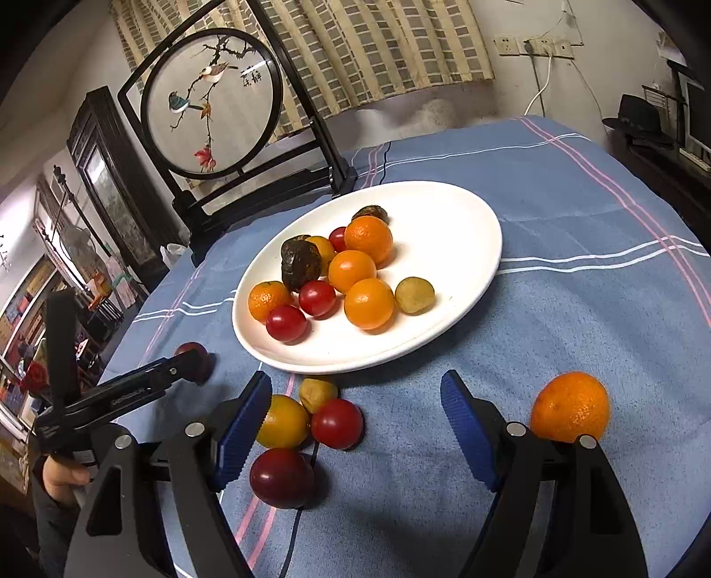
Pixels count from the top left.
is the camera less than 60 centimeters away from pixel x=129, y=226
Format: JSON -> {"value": false}
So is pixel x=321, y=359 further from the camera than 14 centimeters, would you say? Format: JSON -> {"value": true}
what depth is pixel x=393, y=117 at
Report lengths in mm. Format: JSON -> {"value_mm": 882}
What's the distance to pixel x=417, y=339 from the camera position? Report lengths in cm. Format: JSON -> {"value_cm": 14.6}
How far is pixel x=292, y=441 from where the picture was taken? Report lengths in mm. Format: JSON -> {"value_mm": 148}
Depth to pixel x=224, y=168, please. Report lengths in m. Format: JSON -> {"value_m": 0.421}
